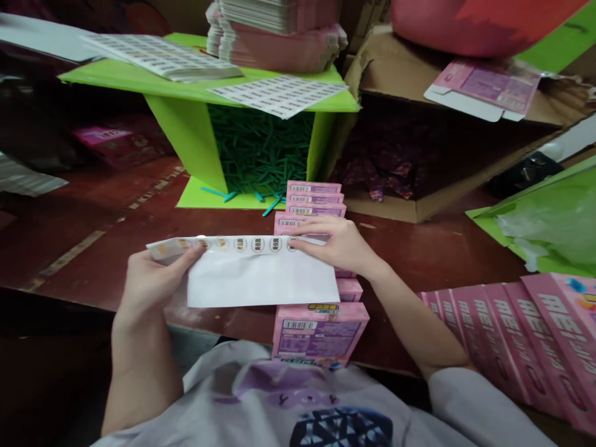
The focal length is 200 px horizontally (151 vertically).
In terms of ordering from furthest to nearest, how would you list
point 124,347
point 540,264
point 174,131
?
point 540,264
point 174,131
point 124,347

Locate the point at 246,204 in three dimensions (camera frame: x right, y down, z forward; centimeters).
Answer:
(-15.5, -7.7, 60.4)

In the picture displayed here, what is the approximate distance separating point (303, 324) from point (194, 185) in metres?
0.60

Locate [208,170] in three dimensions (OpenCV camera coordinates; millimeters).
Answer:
(-245, -193, 553)

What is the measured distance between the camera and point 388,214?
2.039ft

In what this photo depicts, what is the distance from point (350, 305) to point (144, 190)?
2.283ft

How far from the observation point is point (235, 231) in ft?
1.79

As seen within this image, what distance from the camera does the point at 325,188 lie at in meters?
0.47

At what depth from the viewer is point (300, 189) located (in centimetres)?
46.7

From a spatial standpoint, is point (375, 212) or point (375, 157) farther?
point (375, 157)

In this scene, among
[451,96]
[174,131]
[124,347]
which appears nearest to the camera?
[124,347]

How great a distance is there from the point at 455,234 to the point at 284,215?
0.58 metres

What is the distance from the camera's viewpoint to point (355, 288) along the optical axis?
311 millimetres

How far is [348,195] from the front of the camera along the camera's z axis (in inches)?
25.68

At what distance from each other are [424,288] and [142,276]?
577 millimetres

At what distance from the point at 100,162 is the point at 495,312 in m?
1.08

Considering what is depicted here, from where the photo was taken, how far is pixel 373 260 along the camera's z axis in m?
0.24

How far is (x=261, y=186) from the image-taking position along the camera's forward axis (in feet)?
2.13

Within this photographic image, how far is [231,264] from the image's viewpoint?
26.1 centimetres

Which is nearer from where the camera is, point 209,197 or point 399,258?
point 399,258

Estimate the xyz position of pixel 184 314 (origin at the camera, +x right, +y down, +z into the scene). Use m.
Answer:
(-0.228, 0.242, 0.413)

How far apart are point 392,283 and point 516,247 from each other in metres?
0.69
